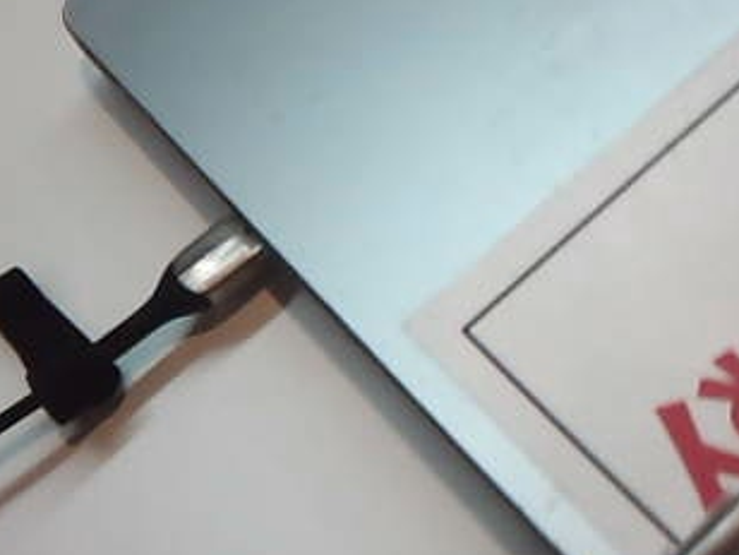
camera to pixel [483, 412] distance pls
roughly 7.1 inches
How far apart, point to point, are pixel [51, 248] and pixel [483, 412]?
roughly 4.9 inches
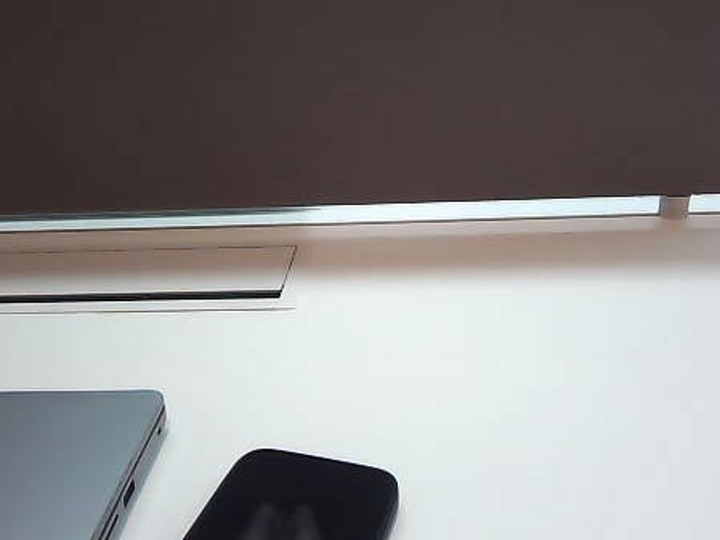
camera to pixel [651, 377] distance pls
roughly 16.6 inches
How far apart, point to point, are pixel [672, 385] and pixel [401, 48]?
roughly 12.4 inches
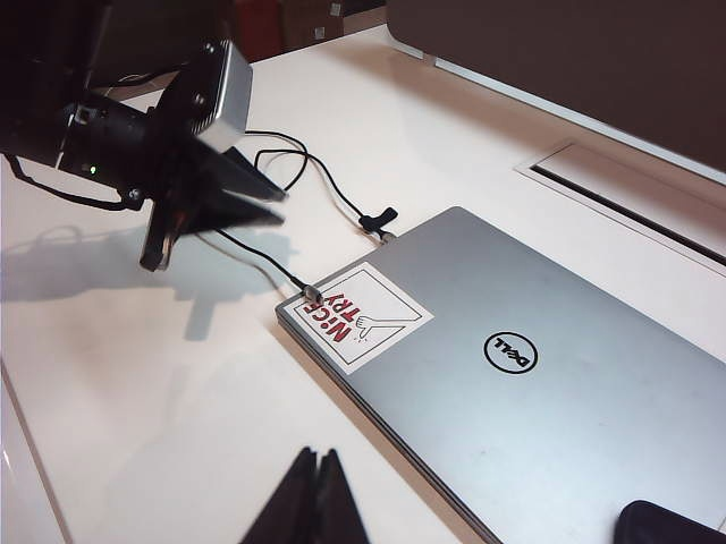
camera to pixel [616, 464] distance pls
roughly 13.2 inches
How far apart, point to point, are pixel [699, 23] and pixel [450, 167]?
roughly 11.5 inches
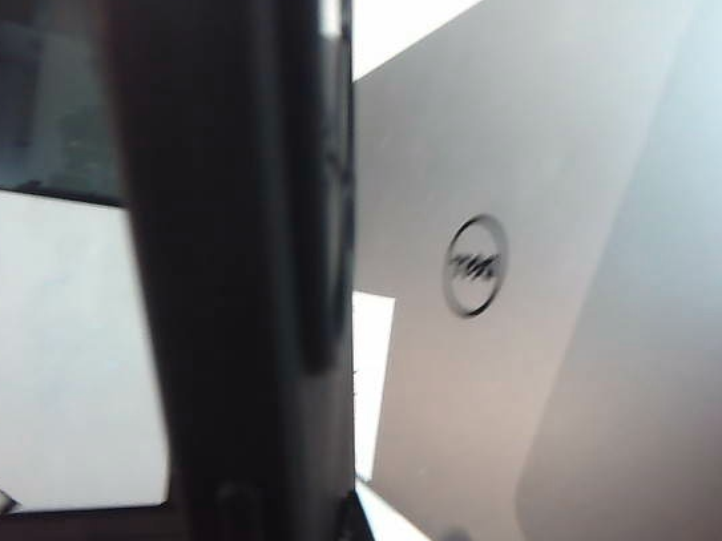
camera to pixel [9, 274] distance pls
roughly 71.4 inches
How far apart, point to point, are pixel [592, 459] and pixel [41, 76]?
roughly 105.8 inches
